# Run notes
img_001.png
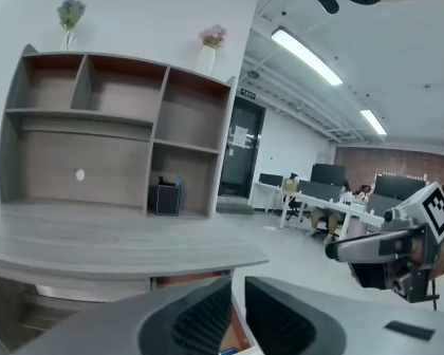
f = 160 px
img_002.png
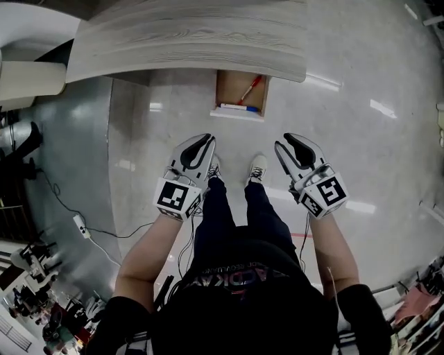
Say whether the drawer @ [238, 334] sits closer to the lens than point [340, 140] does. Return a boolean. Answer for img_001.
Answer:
True
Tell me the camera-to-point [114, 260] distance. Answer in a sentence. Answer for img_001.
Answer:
The estimated depth of point [114, 260] from the camera is 22.7 cm.
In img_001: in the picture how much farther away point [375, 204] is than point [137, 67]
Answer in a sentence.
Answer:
Measured from the camera, point [375, 204] sits behind point [137, 67] by 70.6 cm.
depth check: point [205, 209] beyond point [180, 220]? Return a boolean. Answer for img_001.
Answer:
True
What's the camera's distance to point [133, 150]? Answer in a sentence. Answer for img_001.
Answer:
Point [133, 150] has a depth from the camera of 52.2 cm.
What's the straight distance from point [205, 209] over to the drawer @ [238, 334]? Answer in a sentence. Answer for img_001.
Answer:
distance from point [205, 209] to the drawer @ [238, 334] is roughly 42.0 cm
